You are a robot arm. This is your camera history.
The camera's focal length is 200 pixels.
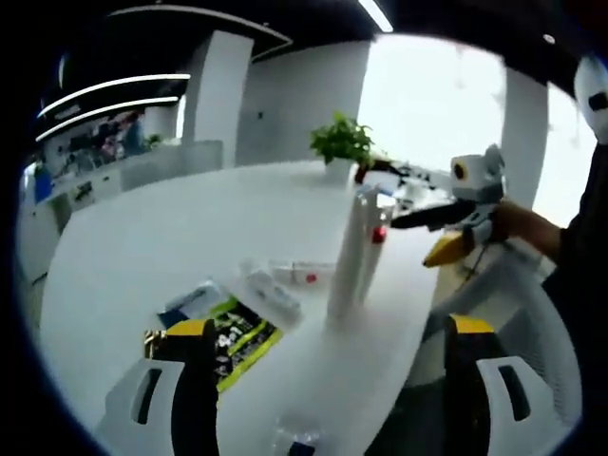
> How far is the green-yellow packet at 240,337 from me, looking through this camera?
Estimated at 0.210 meters.
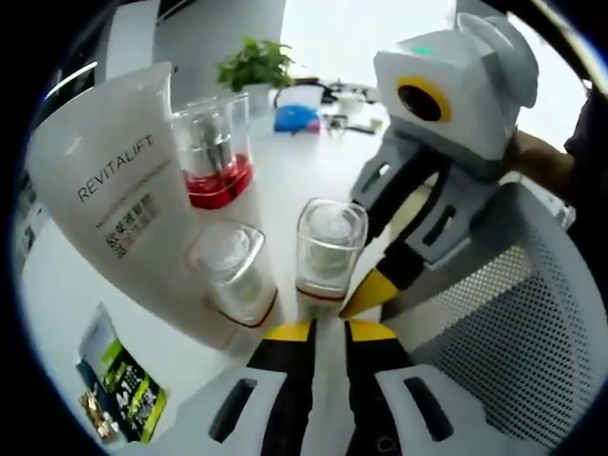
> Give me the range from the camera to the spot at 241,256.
0.064 meters from the camera.
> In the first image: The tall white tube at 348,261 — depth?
0.194 meters from the camera.
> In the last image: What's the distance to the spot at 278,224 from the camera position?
I'd estimate 0.247 meters.
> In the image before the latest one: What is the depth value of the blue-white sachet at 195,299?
I'd say 0.243 meters.
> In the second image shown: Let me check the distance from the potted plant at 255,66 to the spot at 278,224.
About 0.739 meters, straight-line.
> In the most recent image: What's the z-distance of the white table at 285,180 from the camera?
About 0.321 meters from the camera.
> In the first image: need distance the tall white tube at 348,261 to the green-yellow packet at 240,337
Just about 0.162 meters.
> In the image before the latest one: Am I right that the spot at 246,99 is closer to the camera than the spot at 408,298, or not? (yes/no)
No
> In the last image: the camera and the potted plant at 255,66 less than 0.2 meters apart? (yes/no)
No
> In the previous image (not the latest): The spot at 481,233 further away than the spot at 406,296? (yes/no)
No
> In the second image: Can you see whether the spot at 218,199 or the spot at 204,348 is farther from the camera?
I'd go with the spot at 204,348.
